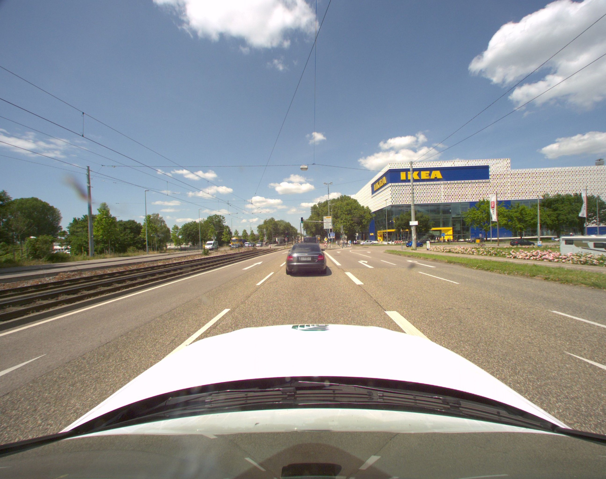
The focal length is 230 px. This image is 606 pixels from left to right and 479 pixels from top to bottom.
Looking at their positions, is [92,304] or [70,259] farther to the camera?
[70,259]

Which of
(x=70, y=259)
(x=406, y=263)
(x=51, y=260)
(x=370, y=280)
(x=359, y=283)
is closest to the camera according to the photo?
(x=359, y=283)

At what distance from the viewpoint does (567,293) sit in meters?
6.07

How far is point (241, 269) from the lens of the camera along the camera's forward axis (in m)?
12.4

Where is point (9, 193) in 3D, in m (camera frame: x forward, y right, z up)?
(20.73, -27.27, 4.01)

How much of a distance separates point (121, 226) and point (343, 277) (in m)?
89.8

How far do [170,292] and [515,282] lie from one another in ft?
37.4

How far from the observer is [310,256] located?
9475 millimetres

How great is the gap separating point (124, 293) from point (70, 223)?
107m

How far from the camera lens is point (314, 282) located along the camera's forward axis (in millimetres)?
8094

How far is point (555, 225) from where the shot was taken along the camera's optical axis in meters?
73.8

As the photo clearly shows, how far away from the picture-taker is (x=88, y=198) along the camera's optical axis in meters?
30.3

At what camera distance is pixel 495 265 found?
11.0 m

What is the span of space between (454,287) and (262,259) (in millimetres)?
15429

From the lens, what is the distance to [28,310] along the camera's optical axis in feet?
18.4

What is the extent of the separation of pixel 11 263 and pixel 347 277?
3127cm

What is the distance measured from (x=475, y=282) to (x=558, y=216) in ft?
327

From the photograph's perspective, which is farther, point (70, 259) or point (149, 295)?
point (70, 259)

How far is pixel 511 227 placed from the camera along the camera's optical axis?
76047mm

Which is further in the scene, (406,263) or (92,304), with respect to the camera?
(406,263)

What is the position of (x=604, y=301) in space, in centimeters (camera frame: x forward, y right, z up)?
(528, 692, -145)

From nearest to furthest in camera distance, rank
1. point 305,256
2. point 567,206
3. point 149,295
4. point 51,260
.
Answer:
point 149,295 → point 305,256 → point 51,260 → point 567,206

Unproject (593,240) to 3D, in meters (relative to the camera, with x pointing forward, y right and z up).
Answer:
(21.18, 26.80, -0.23)
